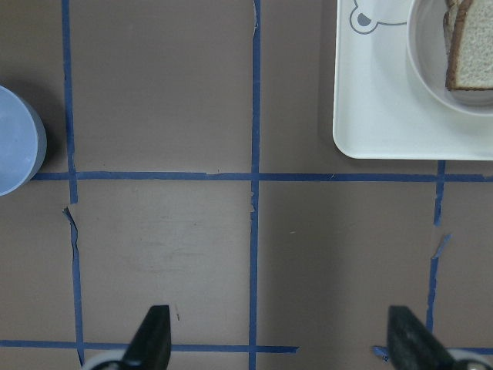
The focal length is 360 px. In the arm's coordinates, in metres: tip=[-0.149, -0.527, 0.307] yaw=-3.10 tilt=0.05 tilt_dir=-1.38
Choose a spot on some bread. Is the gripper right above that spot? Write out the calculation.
Bread: pixel (470, 71)
Going straight down, the gripper lands at: (261, 214)
Offset right in the picture ~ 0.246 m
Offset up in the picture ~ 0.169 m
Picture right, in the arm's axes = (cos(yaw), sin(yaw)) = (cos(-3.10), sin(-3.10)) = (-0.999, -0.042)
Picture up, in the arm's axes = (-sin(yaw), cos(yaw)) = (0.042, -0.999)
Move = offset right * picture right + offset up * picture up = 0.246 * (-0.999, -0.042) + 0.169 * (0.042, -0.999) = (-0.239, -0.179) m
Target = tip + move = (-0.149, -0.527) + (-0.239, -0.179) = (-0.388, -0.706) m
Distance to move = sqrt((-0.239)**2 + (-0.179)**2) = 0.299 m
Lined up (within 0.02 m)? 0.299 >= 0.02, so no
